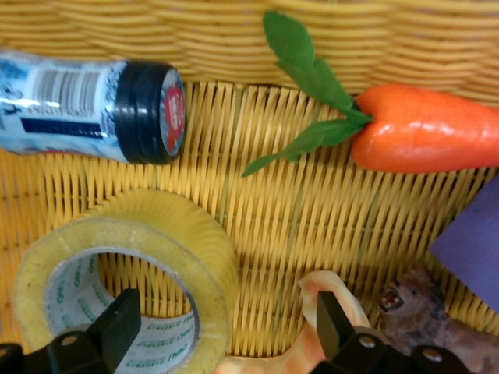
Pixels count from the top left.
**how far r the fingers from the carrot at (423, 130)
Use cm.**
12.5 cm

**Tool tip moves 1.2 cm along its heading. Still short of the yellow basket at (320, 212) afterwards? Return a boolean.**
true

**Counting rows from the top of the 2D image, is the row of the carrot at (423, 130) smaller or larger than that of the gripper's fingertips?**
smaller

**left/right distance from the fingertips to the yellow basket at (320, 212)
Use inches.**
2.1 in right

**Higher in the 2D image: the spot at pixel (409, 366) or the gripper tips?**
the gripper tips

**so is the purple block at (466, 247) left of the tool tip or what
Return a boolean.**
false

